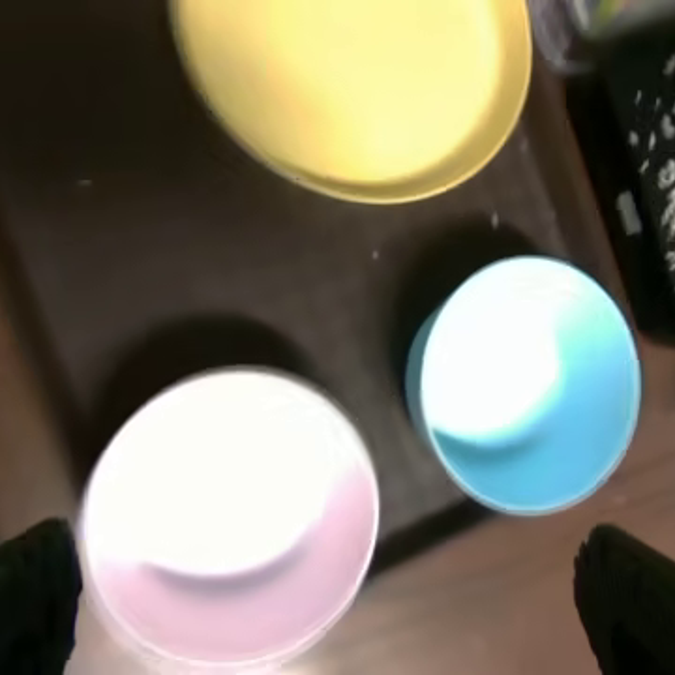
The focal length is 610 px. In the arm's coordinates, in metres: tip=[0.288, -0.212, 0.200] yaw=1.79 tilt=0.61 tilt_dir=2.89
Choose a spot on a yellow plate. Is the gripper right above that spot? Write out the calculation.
Yellow plate: pixel (366, 90)
Spot straight below the gripper: (199, 443)
Offset right in the image ≈ 0.079 m
Offset up in the image ≈ 0.179 m
Image right, in the arm's axes = (cos(yaw), sin(yaw)) = (cos(1.79), sin(1.79)) = (-0.217, 0.976)
Image up, in the arm's axes = (-sin(yaw), cos(yaw)) = (-0.976, -0.217)
Move = offset right × image right + offset up × image up = 0.079 × (-0.217, 0.976) + 0.179 × (-0.976, -0.217) = (-0.192, 0.038) m
New position = tip + move = (0.288, -0.212) + (-0.192, 0.038) = (0.096, -0.174) m
Distance to move = √((-0.192)² + 0.038²) = 0.196 m
Lined up (within 0.02 m)? 0.196 ≥ 0.02, so no
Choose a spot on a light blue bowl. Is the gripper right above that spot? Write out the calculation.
Light blue bowl: pixel (524, 377)
Spot straight below the gripper: (199, 443)
Offset right in the image ≈ 0.175 m
Offset up in the image ≈ 0.033 m
Image right, in the arm's axes = (cos(yaw), sin(yaw)) = (cos(1.79), sin(1.79)) = (-0.217, 0.976)
Image up, in the arm's axes = (-sin(yaw), cos(yaw)) = (-0.976, -0.217)
Move = offset right × image right + offset up × image up = 0.175 × (-0.217, 0.976) + 0.033 × (-0.976, -0.217) = (-0.070, 0.164) m
New position = tip + move = (0.288, -0.212) + (-0.070, 0.164) = (0.218, -0.048) m
Distance to move = √((-0.070)² + 0.164²) = 0.178 m
Lined up (within 0.02 m)? 0.178 ≥ 0.02, so no
